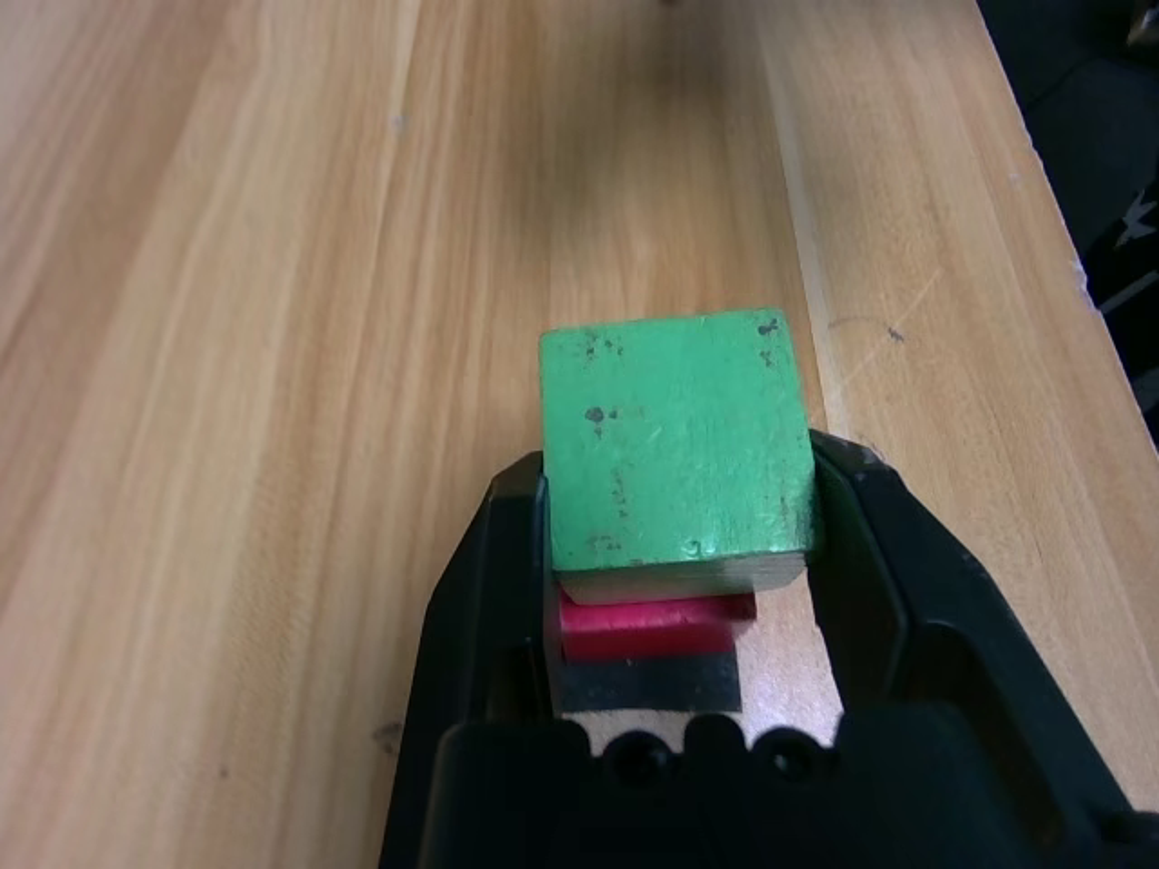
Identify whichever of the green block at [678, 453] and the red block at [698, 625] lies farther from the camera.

red block

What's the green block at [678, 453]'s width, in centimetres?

4.1

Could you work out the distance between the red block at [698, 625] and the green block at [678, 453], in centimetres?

4.4

